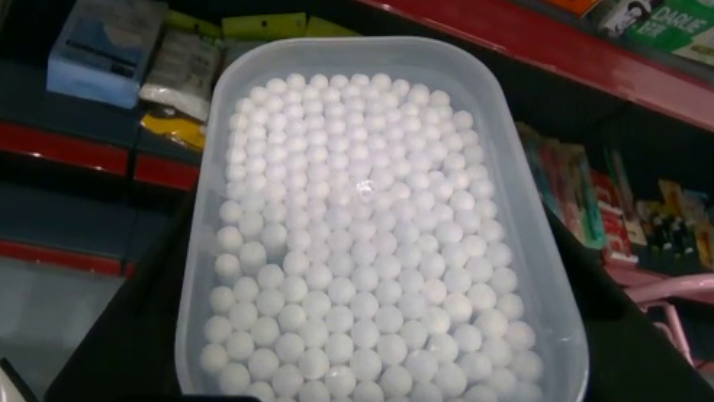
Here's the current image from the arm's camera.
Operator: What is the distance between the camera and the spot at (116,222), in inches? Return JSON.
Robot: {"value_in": 39.3}
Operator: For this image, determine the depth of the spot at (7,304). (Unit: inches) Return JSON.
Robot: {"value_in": 37.8}
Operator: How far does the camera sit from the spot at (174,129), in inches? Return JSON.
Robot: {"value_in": 27.1}
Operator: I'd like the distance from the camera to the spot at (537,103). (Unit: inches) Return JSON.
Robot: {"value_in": 38.7}
